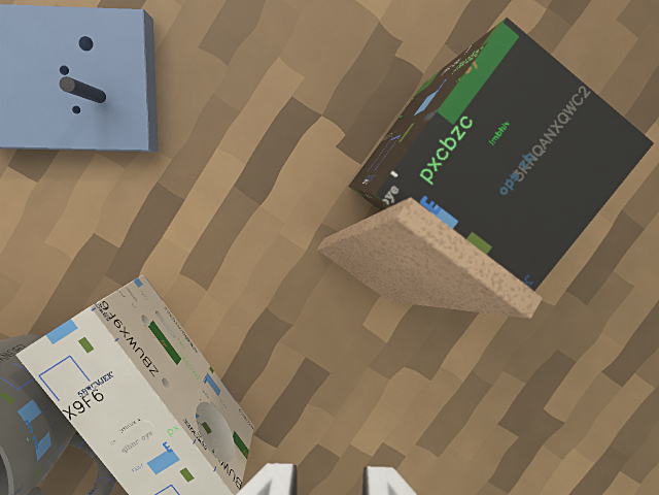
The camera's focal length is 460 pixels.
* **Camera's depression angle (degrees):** 81 degrees
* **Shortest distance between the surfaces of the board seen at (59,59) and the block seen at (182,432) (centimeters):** 7 cm
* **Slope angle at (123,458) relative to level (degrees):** 0 degrees
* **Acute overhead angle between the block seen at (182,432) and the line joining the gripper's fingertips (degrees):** 57 degrees
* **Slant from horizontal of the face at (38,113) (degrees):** 0 degrees
